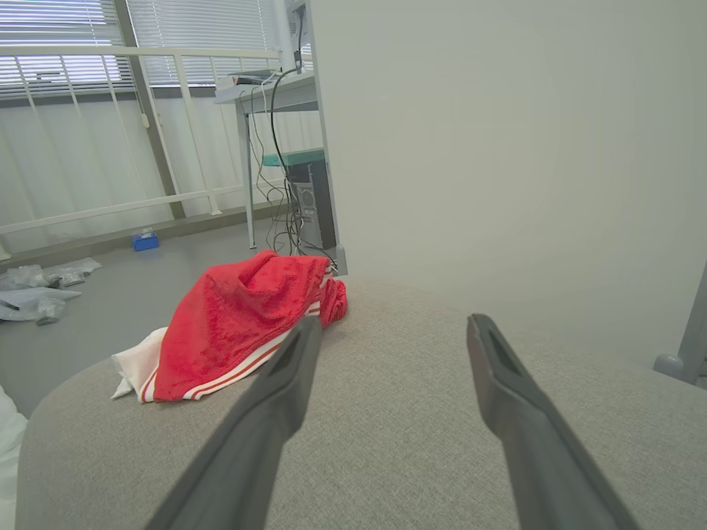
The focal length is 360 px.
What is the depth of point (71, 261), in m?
1.68
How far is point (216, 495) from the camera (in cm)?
5.7
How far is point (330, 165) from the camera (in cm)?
105.9
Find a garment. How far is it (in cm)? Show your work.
Position in the image: (241, 327)
Edges: (158, 364), (328, 261)
Apparent size = √((328 - 158)² + (364 - 261)²) = 199 px
True size ≈ 19.1 cm
Distance = focal length × true size / apparent size = 360 × 19.1 / 199 = 34.6 cm
